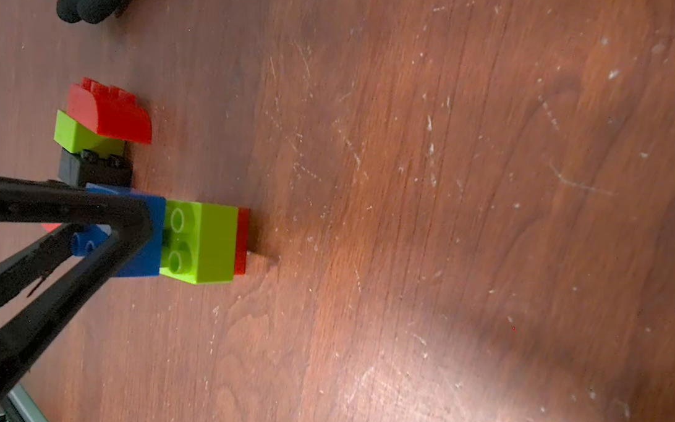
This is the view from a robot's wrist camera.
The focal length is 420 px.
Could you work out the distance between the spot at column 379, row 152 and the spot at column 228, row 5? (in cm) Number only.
12.0
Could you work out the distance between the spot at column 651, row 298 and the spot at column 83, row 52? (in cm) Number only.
38.5
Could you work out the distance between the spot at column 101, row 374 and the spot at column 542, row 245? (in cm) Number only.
31.2
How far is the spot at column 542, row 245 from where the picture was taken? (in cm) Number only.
12.4
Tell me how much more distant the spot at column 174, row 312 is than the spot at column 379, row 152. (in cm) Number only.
8.2
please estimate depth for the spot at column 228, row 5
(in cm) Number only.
22.6
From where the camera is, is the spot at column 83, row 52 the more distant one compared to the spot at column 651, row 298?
Yes
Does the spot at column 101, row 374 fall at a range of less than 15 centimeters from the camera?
No
